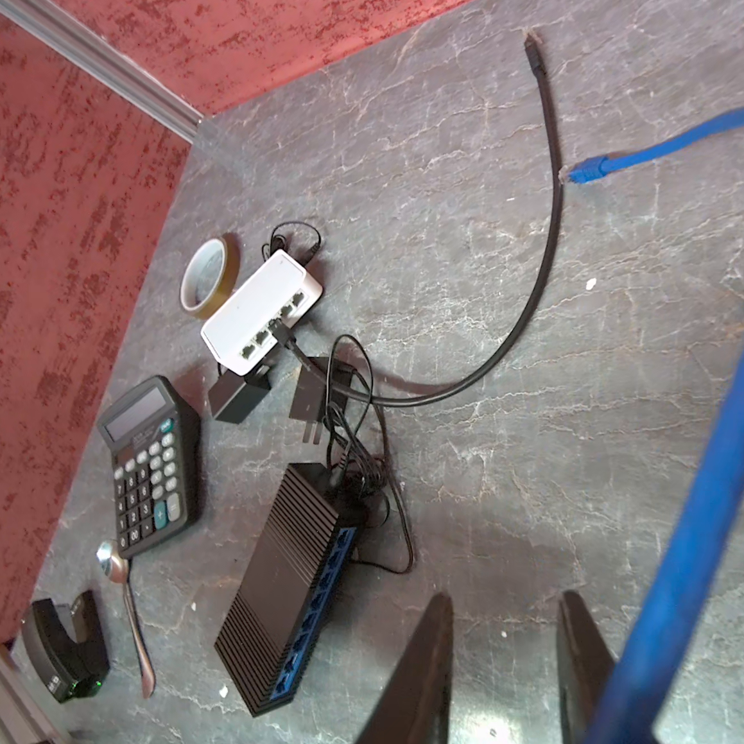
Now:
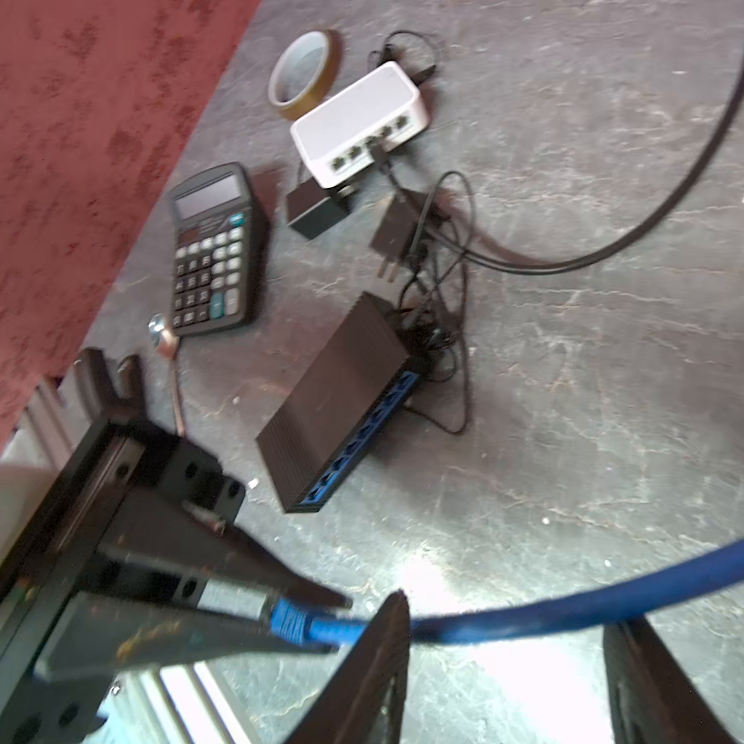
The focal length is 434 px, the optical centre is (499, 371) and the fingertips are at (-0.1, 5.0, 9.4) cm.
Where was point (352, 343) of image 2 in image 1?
[287, 515]
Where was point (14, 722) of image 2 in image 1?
out of view
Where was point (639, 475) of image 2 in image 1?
[572, 559]
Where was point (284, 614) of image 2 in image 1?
out of view
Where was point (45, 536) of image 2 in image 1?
out of view
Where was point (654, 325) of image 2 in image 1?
[547, 414]
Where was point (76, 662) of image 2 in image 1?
out of view
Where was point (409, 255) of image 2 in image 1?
[324, 417]
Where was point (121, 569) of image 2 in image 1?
out of view
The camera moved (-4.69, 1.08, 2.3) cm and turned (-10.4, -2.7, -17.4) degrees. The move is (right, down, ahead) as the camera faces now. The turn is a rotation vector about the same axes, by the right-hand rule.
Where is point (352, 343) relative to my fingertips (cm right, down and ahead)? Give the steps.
Match in image 1: (287, 515)
Lens distortion: small
Without the rotation = (287, 515) rotated by (10.4, 2.7, 17.4) degrees = (297, 368)
Disparity in x = 297 − 352 = -55 px
Pixels from centre = 297 − 499 = -202 px
Depth = (focal length × move right − pixels from centre × move ahead) / disparity = (434 × (-4.69) − (-202) × 2.3) / (-55) = (-2035.46 − (-464.6)) / (-55) = -1570.86 / (-55) = 28.6 cm
Right of the camera ≈ -9.7 cm
Down from the camera ≈ -1.7 cm
Offset = (right, down, depth) − fingertips = (-9.7, -1.7, 28.6) − (-0.1, 5.0, 9.4) = (-9.6, -6.7, 19.2) cm
Is that point where the fingertips would close? no
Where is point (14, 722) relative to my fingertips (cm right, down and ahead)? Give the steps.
Match in image 1: out of view, so can't triangulate
Estimated depth ≈ 12.3 cm
Right of the camera ≈ -13.8 cm
Down from the camera ≈ 9.4 cm
Offset = (right, down, depth) − fingertips = (-13.8, 9.4, 12.3) − (-0.1, 5.0, 9.4) = (-13.7, 4.4, 2.9) cm
Is that point where the fingertips would close? no
